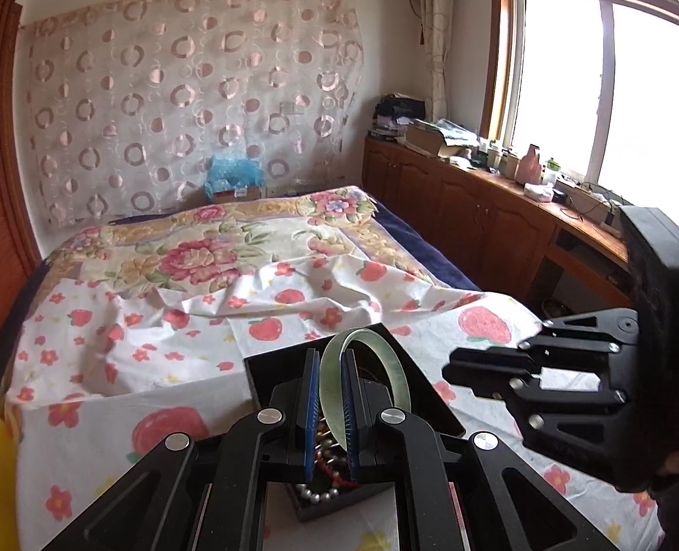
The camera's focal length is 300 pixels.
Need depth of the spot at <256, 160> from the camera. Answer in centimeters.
184 centimeters.
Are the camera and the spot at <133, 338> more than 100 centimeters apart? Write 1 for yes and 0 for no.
0
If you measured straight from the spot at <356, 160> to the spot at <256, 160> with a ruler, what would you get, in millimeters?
758 millimeters.
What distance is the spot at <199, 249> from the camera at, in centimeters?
97 centimeters.
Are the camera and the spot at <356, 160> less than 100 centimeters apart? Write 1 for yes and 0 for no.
0
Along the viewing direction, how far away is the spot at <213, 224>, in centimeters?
111 centimeters.
